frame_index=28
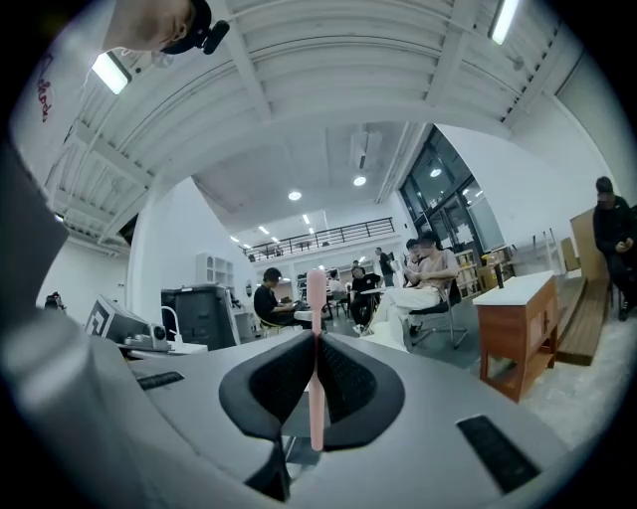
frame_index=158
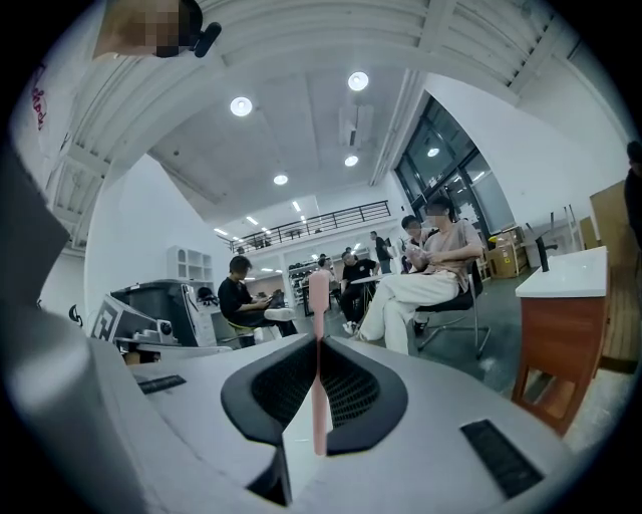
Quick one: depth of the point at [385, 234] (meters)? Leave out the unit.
6.55
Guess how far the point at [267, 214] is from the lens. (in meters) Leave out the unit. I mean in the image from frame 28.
7.14
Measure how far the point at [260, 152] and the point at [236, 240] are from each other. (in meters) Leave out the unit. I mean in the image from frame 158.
4.05
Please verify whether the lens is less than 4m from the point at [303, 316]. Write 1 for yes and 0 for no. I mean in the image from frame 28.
1
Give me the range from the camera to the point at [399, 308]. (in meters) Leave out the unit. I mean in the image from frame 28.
1.23
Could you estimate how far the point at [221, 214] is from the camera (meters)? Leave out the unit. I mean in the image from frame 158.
6.56
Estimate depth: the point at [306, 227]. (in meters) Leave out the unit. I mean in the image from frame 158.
6.42
